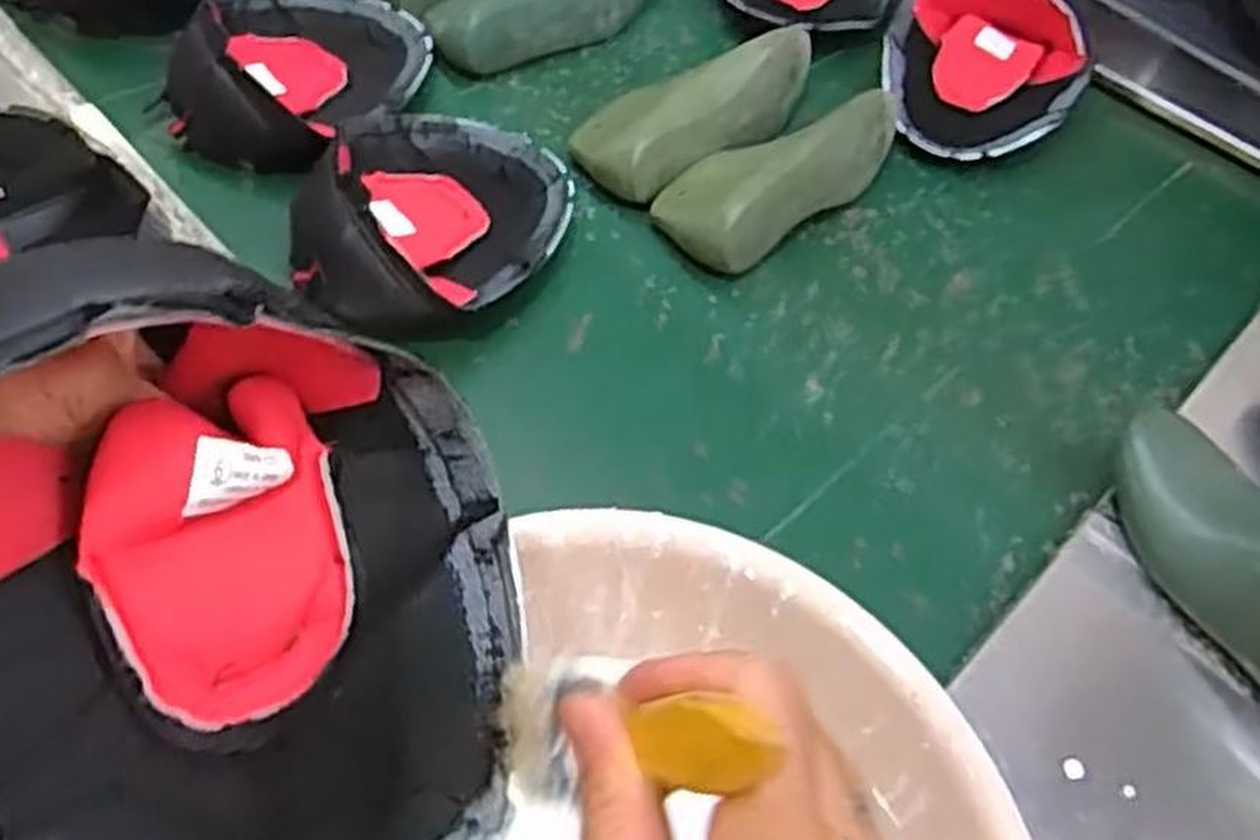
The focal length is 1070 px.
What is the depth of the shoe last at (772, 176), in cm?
87.0
